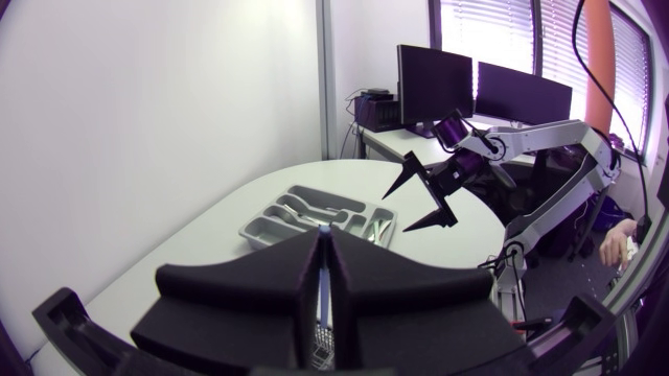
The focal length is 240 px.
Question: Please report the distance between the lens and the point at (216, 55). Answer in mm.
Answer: around 696 mm

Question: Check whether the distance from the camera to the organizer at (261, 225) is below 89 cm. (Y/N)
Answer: Y

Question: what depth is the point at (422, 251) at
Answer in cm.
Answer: around 55.6 cm

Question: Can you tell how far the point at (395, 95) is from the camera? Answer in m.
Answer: around 1.472 m

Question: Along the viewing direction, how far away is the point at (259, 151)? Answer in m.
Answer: around 1.005 m

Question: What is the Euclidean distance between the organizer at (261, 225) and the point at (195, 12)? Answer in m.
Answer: around 0.715 m

